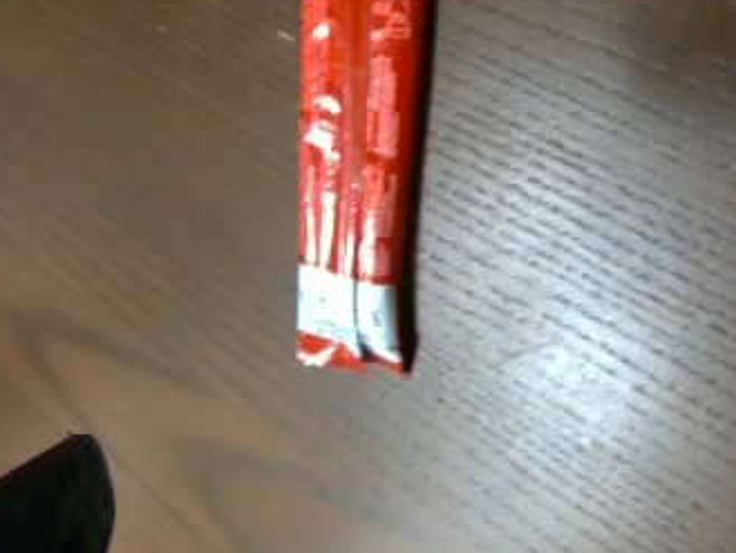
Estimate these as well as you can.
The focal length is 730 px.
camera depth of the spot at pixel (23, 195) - 27.3 centimetres.
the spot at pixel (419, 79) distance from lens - 16.4 centimetres.
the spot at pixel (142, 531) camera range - 32.1 centimetres.
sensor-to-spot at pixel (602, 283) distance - 15.9 centimetres.
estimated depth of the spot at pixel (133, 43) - 21.1 centimetres.
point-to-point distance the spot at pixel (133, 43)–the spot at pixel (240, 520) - 17.0 centimetres.
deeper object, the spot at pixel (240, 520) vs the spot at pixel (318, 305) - The spot at pixel (240, 520).
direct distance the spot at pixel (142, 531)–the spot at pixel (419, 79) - 24.3 centimetres.
